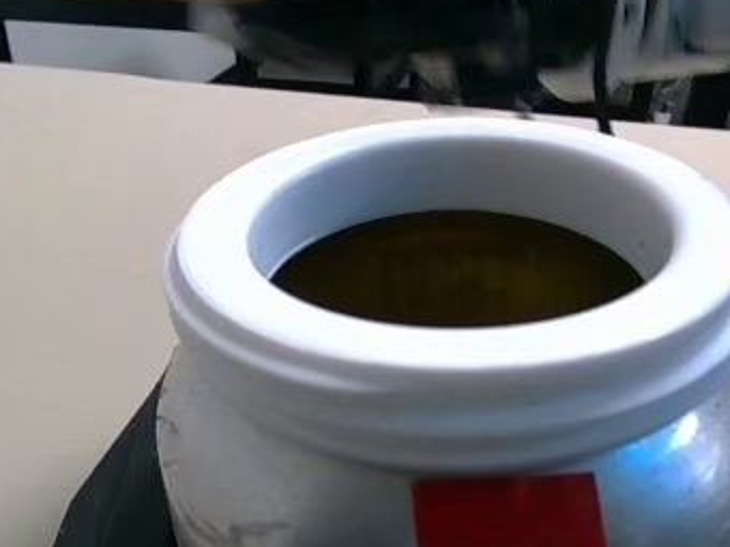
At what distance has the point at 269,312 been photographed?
0.070 m

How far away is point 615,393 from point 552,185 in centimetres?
3.8

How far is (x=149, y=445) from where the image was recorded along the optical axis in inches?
3.73

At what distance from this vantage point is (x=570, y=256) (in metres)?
0.100

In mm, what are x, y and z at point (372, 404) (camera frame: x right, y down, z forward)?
(1, 10, 64)

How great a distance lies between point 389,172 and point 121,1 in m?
1.241

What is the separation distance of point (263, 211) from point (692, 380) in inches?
1.76

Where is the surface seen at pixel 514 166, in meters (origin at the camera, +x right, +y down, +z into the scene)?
(0.017, -0.012, 0.099)

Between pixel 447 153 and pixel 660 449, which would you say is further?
pixel 447 153

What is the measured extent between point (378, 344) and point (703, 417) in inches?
1.21

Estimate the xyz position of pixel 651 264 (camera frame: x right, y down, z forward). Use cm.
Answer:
(3.0, -0.1, 8.8)

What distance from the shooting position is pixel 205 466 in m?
0.076

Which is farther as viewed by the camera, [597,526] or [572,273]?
[572,273]

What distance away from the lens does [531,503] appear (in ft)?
0.218

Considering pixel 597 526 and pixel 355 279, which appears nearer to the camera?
pixel 597 526

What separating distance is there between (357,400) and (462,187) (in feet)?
0.143

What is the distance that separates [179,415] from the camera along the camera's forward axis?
8.2 cm

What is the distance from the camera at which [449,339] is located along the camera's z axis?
0.217 ft

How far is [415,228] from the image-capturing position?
104mm

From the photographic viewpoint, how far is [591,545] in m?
0.066

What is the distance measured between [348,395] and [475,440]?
10 millimetres
